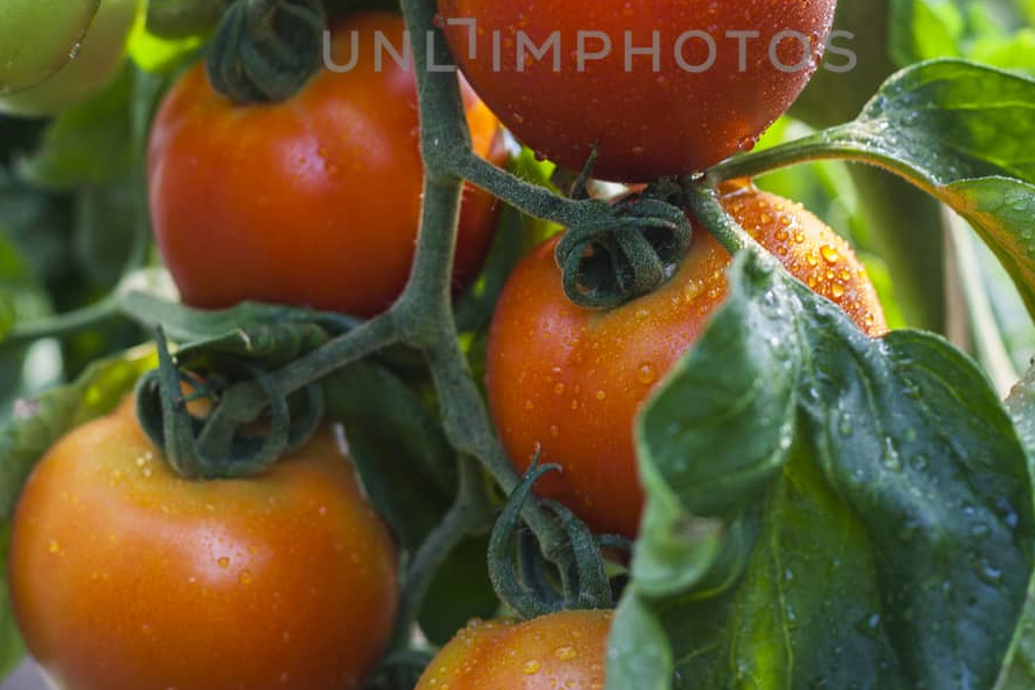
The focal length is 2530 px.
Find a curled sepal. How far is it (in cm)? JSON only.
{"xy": [226, 416], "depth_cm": 47.3}
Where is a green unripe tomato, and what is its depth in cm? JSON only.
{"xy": [100, 27], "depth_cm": 49.7}
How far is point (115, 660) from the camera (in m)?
0.47
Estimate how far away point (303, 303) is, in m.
0.49
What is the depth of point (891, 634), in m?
0.39
